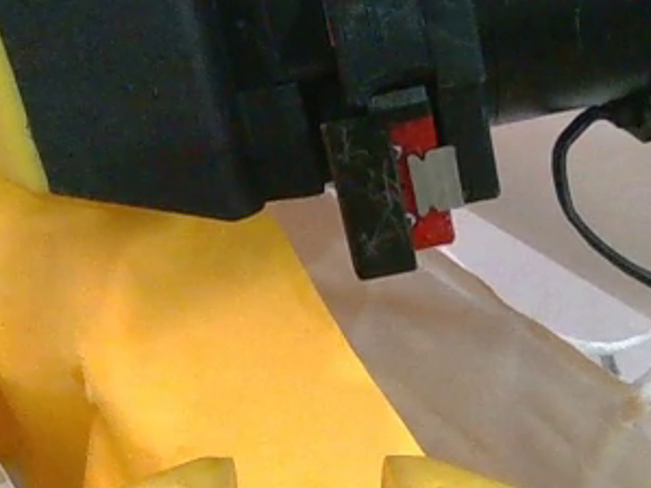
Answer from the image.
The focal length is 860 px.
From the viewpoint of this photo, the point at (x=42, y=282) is 6.5 inches away.
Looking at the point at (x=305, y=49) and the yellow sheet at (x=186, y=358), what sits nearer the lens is the point at (x=305, y=49).
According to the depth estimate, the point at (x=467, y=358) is 9.0 inches from the camera.
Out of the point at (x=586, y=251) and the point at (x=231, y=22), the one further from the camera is the point at (x=586, y=251).
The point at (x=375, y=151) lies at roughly 4.5 inches from the camera.
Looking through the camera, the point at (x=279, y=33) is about 5.2 inches away.
